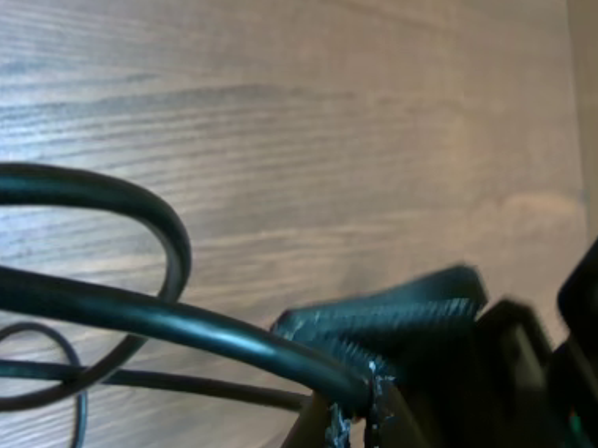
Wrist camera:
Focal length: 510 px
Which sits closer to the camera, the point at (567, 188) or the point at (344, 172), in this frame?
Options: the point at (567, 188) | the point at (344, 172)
the point at (344, 172)
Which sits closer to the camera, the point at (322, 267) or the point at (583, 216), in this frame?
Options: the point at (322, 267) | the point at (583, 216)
the point at (322, 267)
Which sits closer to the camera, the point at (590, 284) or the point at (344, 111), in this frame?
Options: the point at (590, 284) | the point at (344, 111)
the point at (590, 284)
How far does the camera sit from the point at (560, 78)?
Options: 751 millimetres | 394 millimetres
751 millimetres
